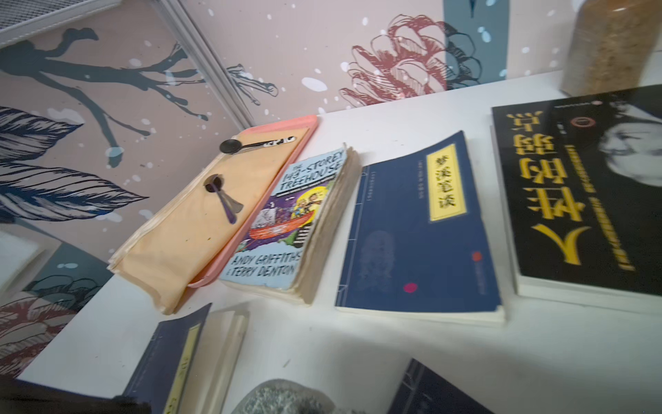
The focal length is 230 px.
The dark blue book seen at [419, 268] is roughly 11.7 centimeters across.
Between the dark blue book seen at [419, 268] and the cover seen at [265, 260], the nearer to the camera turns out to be the dark blue book.
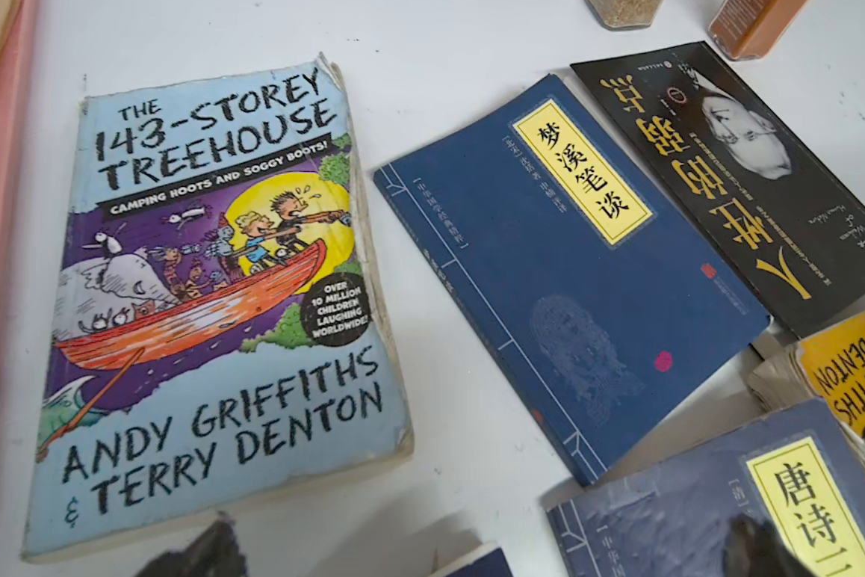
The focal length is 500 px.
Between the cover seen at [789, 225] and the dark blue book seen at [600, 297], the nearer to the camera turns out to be the dark blue book.
